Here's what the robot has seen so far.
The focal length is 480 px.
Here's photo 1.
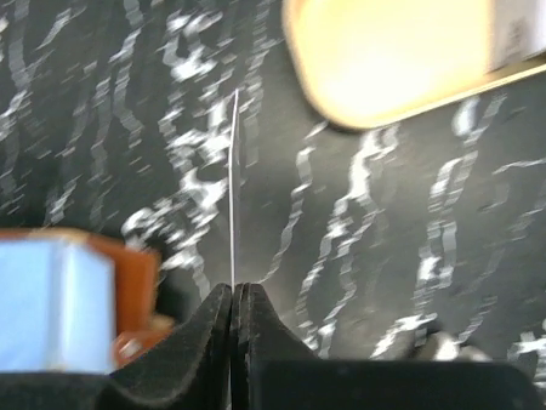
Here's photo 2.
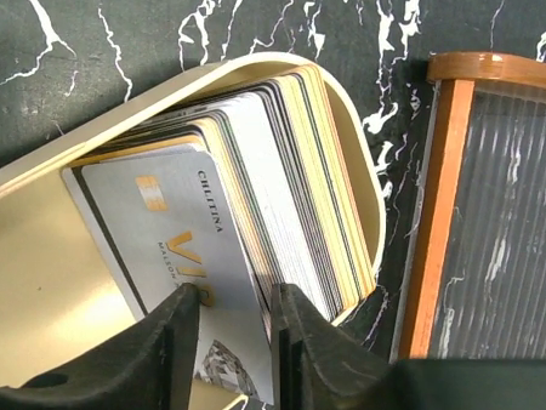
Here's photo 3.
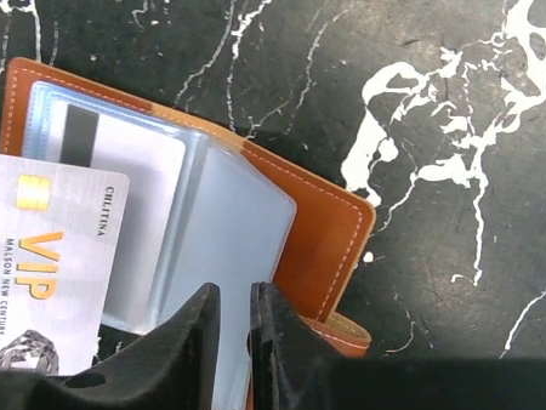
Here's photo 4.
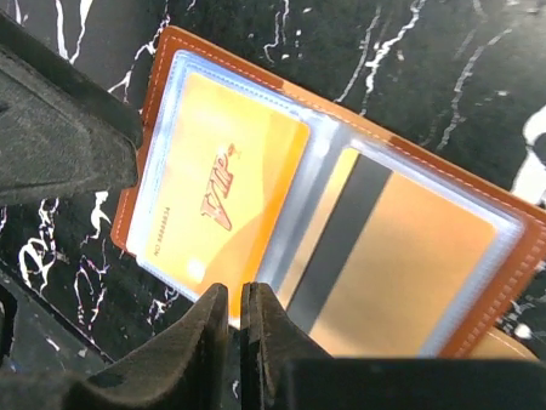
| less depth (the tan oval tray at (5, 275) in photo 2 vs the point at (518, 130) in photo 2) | tan oval tray at (5, 275) in photo 2 |
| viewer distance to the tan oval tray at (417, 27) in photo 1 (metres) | 0.30 |
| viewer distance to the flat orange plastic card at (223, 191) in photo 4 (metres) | 0.19 |
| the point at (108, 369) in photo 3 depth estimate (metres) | 0.08 |
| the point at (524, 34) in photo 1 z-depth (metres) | 0.26 |
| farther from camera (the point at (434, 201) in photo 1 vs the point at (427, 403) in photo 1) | point at (434, 201) in photo 1 |
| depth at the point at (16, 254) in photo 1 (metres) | 0.27 |
